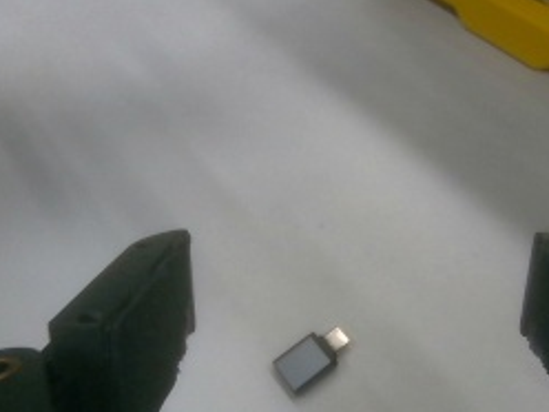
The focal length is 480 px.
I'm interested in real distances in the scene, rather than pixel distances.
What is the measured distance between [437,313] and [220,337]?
0.081 metres

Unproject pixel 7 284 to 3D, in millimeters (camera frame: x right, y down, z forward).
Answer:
(-108, 32, 203)

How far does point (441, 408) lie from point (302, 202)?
0.098 m

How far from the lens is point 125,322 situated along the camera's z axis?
0.069 meters

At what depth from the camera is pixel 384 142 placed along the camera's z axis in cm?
22.2

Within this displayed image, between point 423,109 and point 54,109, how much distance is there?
0.613 feet

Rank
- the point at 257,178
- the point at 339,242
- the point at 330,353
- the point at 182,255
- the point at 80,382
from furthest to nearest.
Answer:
1. the point at 257,178
2. the point at 339,242
3. the point at 330,353
4. the point at 182,255
5. the point at 80,382

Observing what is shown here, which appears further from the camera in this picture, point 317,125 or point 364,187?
point 317,125

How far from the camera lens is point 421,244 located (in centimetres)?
19.1

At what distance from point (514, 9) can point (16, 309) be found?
0.260 m

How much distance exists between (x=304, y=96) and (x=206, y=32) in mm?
78

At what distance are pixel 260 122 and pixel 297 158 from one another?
0.029 metres

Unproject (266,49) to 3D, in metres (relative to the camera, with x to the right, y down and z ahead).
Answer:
(-0.004, -0.085, 0.267)

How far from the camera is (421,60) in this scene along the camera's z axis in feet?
0.816

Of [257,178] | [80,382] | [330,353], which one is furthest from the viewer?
[257,178]

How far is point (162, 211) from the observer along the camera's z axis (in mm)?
214

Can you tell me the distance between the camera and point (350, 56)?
0.257 metres

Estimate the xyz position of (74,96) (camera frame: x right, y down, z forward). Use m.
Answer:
(-0.104, -0.057, 0.262)

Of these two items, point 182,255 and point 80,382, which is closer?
point 80,382

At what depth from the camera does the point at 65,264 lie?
0.205 metres

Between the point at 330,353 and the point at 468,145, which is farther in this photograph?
the point at 468,145

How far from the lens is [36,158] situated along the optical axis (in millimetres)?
240

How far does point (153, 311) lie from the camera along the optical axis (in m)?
0.079
